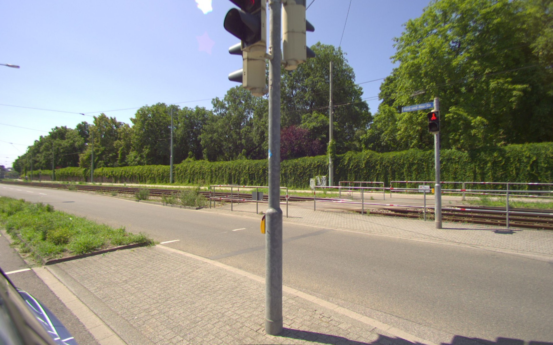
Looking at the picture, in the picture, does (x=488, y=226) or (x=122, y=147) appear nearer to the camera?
(x=488, y=226)

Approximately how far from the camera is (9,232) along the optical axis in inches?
278

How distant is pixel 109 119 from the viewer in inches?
2651

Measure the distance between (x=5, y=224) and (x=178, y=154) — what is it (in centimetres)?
4368

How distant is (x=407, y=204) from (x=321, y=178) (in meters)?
11.1

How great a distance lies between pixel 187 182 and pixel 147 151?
54.7 feet

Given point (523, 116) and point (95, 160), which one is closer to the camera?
point (523, 116)

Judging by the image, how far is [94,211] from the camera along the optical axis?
1248 cm

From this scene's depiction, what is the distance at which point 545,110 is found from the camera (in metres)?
18.4

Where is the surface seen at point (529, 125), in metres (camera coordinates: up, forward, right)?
(3.46, 22.08, 19.77)

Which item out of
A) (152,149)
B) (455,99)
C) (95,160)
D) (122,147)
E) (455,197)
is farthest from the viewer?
(95,160)

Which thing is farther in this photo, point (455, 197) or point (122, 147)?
point (122, 147)

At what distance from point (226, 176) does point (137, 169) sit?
73.6 ft

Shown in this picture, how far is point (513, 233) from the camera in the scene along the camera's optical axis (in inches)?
267

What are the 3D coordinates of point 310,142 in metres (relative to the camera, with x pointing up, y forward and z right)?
(2.85, 28.60, 3.86)

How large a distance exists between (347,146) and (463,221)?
62.8 ft

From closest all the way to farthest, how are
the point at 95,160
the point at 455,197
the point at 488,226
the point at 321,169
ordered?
the point at 488,226 < the point at 455,197 < the point at 321,169 < the point at 95,160

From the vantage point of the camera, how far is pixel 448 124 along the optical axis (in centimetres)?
2157

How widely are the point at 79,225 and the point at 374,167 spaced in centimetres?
1923

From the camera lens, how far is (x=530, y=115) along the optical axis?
2019 centimetres

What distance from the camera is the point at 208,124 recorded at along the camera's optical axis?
1709 inches

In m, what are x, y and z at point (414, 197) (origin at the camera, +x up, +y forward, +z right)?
(-1.53, 17.55, 8.71)

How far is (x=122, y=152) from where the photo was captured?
57490 mm
